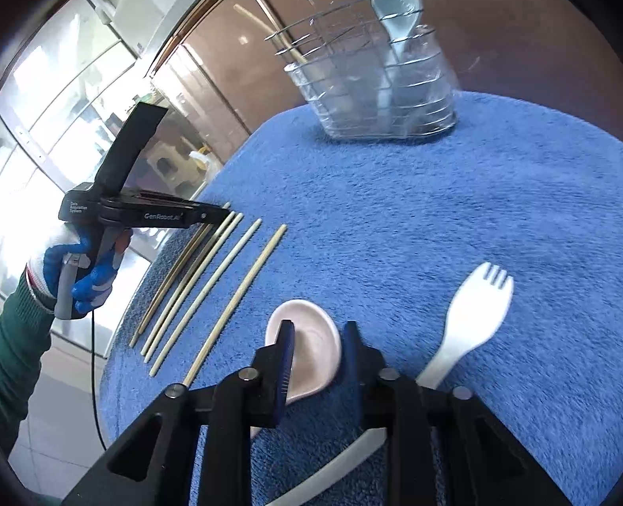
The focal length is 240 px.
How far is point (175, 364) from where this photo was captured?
17.6cm

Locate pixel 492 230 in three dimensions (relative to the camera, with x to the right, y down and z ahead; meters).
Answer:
(0.108, -0.015, 0.116)

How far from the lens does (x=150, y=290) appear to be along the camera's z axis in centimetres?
26.7

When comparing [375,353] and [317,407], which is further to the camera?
[317,407]

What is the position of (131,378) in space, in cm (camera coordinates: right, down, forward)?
(-21.1, 14.2, 19.7)

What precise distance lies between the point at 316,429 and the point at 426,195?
0.529 feet

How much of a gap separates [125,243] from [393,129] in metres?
0.265

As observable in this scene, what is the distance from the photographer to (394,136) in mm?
192

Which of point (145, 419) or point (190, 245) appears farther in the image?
point (190, 245)

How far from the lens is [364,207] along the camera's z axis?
173 millimetres

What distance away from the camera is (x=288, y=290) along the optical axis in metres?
0.164

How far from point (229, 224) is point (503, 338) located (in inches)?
9.95

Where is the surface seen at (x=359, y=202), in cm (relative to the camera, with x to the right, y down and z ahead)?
(3.6, -3.8, 17.8)

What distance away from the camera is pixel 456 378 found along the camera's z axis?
8.9 cm

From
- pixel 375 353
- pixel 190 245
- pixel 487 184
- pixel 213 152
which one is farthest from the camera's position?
pixel 213 152

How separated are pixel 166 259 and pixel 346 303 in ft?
0.850

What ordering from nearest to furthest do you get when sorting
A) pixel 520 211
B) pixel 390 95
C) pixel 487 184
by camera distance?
pixel 520 211
pixel 487 184
pixel 390 95

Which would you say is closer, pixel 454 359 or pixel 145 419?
pixel 145 419

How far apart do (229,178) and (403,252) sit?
0.268 m

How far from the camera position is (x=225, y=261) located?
208 millimetres

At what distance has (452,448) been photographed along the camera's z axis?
0.041 metres

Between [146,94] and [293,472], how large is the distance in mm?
2350

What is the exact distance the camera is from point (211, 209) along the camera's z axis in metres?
0.236
